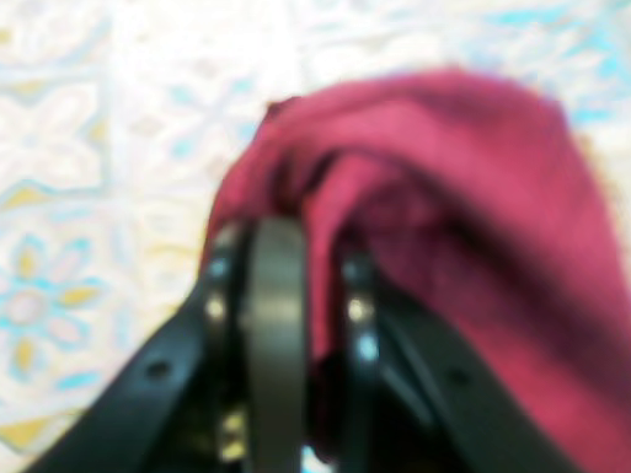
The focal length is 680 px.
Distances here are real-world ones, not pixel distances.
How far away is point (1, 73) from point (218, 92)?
0.11 metres

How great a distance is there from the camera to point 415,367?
83mm

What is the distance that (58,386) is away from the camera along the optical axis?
0.866 feet

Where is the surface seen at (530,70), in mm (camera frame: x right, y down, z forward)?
(114, -86, 371)

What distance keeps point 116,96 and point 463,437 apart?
310 millimetres

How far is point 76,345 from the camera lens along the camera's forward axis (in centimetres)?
27.3

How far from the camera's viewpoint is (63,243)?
0.30m

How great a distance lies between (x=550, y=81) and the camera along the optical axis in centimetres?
36.7

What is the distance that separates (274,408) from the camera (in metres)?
0.09

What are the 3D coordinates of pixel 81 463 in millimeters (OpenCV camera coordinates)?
(-24, 23, 66)

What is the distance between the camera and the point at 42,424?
256mm

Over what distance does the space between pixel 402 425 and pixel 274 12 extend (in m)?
0.33

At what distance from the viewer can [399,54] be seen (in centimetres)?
37.0

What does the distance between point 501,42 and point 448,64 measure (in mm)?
35

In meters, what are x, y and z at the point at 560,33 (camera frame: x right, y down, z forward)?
(0.134, -0.110, 0.386)

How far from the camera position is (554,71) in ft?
1.22
